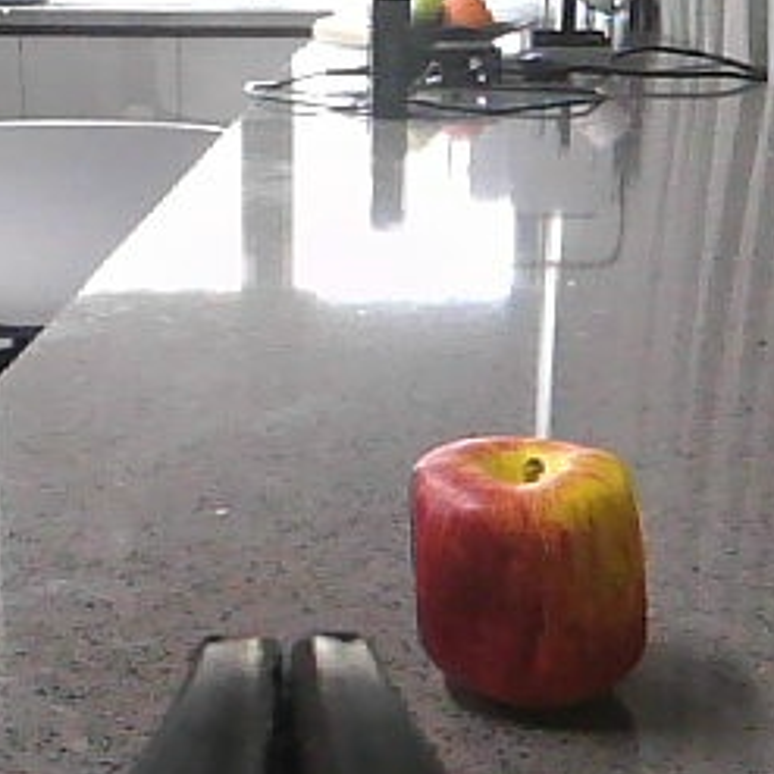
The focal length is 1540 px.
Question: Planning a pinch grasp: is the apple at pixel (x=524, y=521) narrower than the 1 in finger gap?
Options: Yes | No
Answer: No

